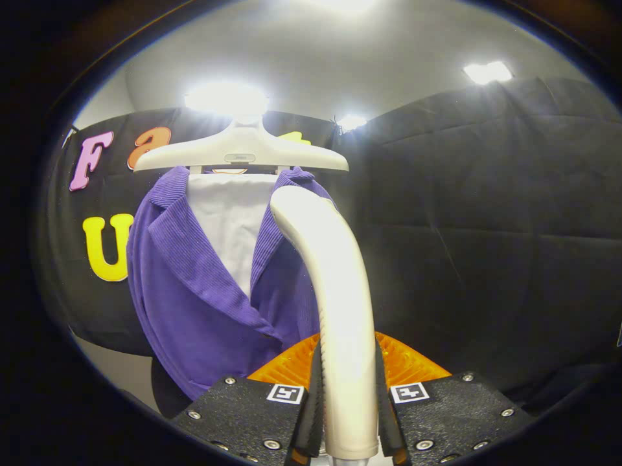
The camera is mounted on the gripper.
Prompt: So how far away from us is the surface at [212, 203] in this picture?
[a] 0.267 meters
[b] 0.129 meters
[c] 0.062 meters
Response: a

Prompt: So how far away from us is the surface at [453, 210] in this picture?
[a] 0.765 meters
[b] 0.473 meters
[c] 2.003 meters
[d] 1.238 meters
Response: b

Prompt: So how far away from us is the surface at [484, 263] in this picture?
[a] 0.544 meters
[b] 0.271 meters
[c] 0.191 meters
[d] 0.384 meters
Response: d

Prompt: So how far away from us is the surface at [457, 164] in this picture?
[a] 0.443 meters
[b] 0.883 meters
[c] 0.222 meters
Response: a

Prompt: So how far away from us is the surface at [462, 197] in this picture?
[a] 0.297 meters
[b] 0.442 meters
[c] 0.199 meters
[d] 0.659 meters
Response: b

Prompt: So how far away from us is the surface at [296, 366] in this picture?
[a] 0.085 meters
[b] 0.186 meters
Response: a

